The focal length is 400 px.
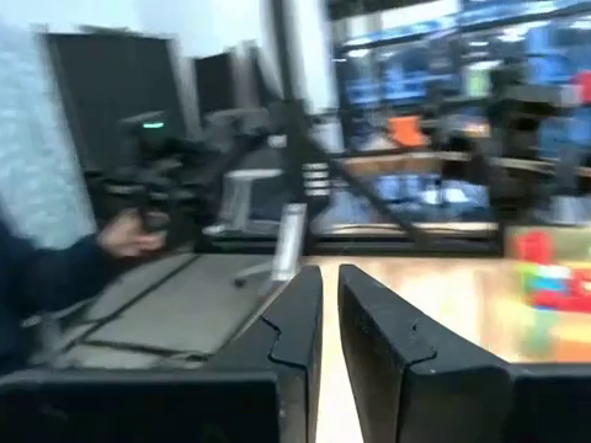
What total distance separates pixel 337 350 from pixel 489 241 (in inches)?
14.86

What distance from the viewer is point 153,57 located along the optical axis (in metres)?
2.67

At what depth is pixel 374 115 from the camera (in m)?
3.52

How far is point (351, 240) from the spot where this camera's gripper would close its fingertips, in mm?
689

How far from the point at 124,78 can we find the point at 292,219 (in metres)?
2.18

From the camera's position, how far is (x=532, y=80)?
0.50 m

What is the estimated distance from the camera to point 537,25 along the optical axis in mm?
3430

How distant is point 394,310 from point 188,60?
10.889ft

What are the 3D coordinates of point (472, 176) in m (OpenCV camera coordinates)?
(0.213, -0.054, 0.479)

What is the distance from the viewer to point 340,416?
0.39 m

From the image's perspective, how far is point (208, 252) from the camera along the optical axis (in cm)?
93.7

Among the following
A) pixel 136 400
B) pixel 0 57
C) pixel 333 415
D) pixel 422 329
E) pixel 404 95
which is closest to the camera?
pixel 136 400

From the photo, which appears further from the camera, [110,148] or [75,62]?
[110,148]

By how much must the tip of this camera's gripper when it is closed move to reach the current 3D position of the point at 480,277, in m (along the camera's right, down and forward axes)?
(0.273, 0.068, 0.500)

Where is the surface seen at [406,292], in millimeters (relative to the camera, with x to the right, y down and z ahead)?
(166, 105, 596)

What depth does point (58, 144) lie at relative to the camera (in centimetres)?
204.2

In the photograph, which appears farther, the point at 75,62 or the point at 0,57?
the point at 75,62

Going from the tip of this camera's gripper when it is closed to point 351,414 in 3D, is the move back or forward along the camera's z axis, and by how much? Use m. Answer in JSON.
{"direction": "forward", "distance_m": 0.277}

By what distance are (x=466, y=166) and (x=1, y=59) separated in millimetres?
2111

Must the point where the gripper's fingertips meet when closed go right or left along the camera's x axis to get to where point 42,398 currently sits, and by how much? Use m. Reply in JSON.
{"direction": "left", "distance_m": 0.033}

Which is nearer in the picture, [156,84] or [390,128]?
[390,128]

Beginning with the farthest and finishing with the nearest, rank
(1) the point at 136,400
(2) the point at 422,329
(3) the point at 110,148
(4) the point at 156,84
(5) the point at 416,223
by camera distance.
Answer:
(4) the point at 156,84 > (3) the point at 110,148 > (5) the point at 416,223 > (2) the point at 422,329 > (1) the point at 136,400

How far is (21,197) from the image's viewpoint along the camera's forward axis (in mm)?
1854

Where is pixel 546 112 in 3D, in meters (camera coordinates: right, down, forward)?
(0.294, -0.128, 0.461)

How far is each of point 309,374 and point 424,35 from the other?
4.02m

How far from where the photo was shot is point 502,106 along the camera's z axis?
19.31 inches

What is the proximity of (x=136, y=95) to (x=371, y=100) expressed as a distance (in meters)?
2.09
